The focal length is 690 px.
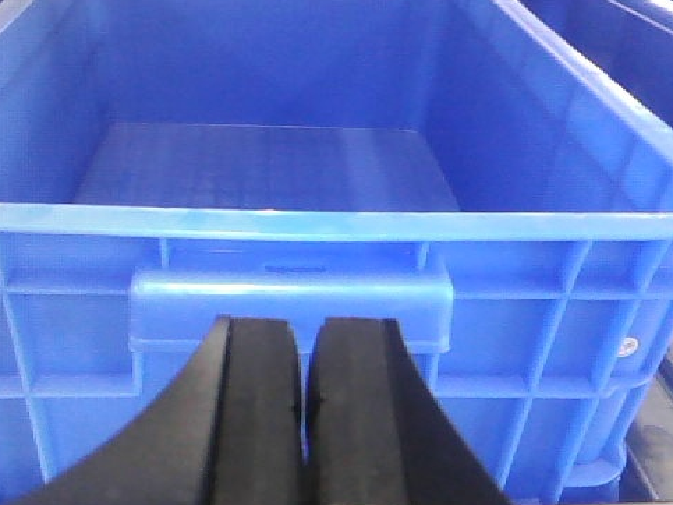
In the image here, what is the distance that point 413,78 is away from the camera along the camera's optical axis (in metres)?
0.610

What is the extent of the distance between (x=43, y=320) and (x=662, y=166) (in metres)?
0.242

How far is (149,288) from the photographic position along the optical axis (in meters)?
0.217

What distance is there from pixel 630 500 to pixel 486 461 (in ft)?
0.237

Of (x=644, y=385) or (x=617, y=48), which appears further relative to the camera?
(x=617, y=48)

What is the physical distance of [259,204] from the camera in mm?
524

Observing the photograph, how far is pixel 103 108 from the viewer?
57.6cm

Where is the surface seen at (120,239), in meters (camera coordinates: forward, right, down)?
(0.217, -0.069, -0.004)

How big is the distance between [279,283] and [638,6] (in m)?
0.409

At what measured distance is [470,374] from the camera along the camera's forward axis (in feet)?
0.885

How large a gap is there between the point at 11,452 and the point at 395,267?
0.172 meters

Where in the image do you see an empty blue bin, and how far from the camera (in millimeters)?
(272, 166), 569 millimeters

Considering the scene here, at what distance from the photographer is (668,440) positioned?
13.78 inches

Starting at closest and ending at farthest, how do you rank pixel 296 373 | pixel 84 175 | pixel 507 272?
1. pixel 296 373
2. pixel 507 272
3. pixel 84 175

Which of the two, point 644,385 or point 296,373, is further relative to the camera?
point 644,385

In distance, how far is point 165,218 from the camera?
212 millimetres

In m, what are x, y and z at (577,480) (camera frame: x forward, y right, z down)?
(0.310, 0.102, 0.096)

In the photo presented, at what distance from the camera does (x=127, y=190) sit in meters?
0.520
